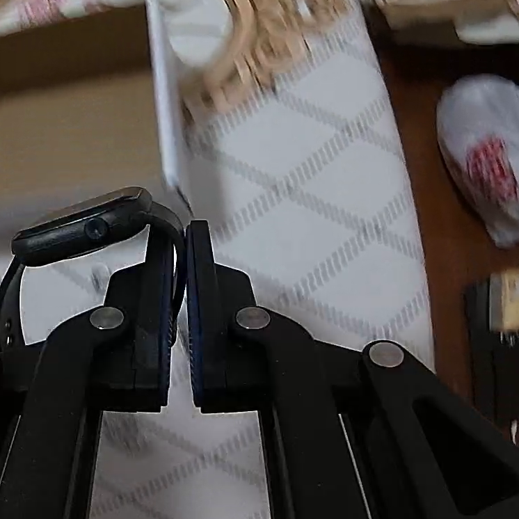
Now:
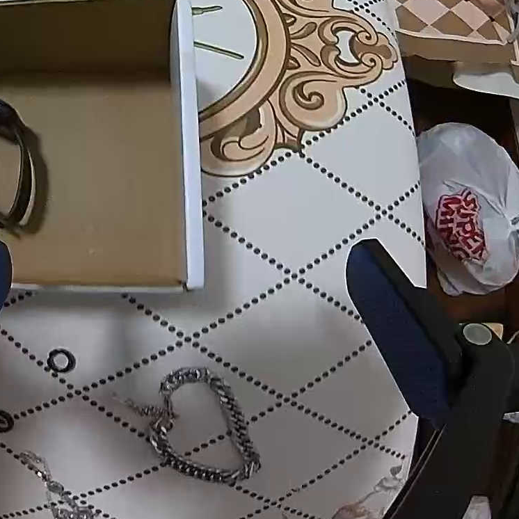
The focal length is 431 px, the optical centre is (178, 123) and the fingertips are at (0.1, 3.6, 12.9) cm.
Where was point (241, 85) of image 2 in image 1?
[221, 53]
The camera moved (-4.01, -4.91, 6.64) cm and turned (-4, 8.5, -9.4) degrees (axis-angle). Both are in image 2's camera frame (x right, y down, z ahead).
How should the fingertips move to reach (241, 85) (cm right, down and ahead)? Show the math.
Same point in image 1: (221, 53)
Lens distortion: small
Corrected for the turn = (221, 53) rotated by (4, -8.5, 9.4) degrees = (171, 25)
Disparity in x = 171 - 241 = -70 px
Pixels from centre = 171 - 178 = -7 px
Depth = (focal length * move right - pixels from centre * move ahead) / disparity = (431 * (-4.01) - (-7) * 6.64) / (-70) = (-1728.31 - (-46.48)) / (-70) = -1681.83 / (-70) = 24.0 cm
Right of the camera = (x - centre x) * depth / focal length = (241 - 178) * 24.0 / 431 = 3.5 cm
Down from the camera = (y - centre y) * depth / focal length = (85 - 123) * 24.0 / 431 = -2.1 cm
Offset = (right, down, depth) - fingertips = (3.5, -2.1, 24.0) - (0.1, 3.6, 12.9) = (3.4, -5.7, 11.1) cm
Between the fingers? no
